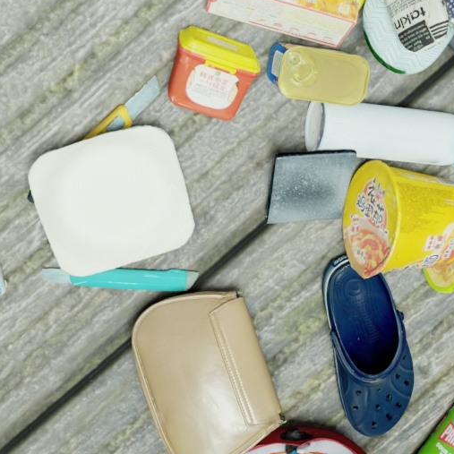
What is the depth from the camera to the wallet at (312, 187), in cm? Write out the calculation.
Edge pixels: (270, 187), (348, 187)
Real size across the view ~ 9.3 cm
Size in the image = 348 - 270 = 78 px
Focal length ~ 820 px
Distance = focal length * real size / size in the image = 820 * 9.3 / 78 = 97.8 cm
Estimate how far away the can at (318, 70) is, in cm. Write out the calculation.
Edge pixels: (266, 67), (369, 81)
Real size across the view ~ 11.7 cm
Size in the image = sqrt((369 - 266)**2 + (81 - 67)**2) = 104 px
Distance = focal length * real size / size in the image = 820 * 11.7 / 104 = 92.2 cm
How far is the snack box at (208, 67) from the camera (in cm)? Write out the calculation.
Edge pixels: (177, 46), (258, 75)
Real size across the view ~ 9.5 cm
Size in the image = sqrt((258 - 177)**2 + (75 - 46)**2) = 86 px
Distance = focal length * real size / size in the image = 820 * 9.5 / 86 = 90.6 cm
